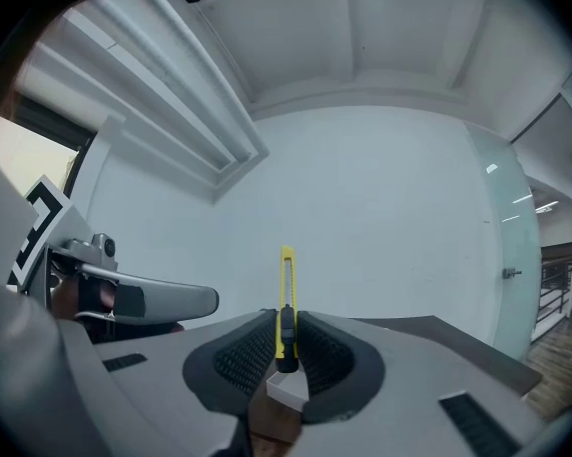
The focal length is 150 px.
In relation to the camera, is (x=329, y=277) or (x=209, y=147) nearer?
(x=329, y=277)

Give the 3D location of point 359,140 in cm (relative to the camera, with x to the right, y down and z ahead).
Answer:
(66.0, -80.3, 119.8)

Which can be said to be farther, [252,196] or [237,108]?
[252,196]

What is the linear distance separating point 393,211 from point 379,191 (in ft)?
0.62

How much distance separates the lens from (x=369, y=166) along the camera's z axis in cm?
112.1

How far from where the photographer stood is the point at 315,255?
3.514 ft

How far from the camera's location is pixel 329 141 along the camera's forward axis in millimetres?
1265

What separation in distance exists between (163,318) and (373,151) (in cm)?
154.2

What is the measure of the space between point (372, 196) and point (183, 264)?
1.55 metres

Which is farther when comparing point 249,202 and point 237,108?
point 249,202

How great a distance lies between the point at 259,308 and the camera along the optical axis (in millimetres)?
1075

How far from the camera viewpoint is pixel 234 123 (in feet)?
3.66

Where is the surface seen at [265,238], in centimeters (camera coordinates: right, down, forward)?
(-16.0, 8.0, 119.4)

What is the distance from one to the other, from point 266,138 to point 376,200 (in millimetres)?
1209

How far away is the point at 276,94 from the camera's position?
1.71 m

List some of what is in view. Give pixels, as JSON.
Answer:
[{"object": "utility knife", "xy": [284, 298]}]

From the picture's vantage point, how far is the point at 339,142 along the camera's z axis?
123.8 cm

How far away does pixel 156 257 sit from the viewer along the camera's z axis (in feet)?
2.72
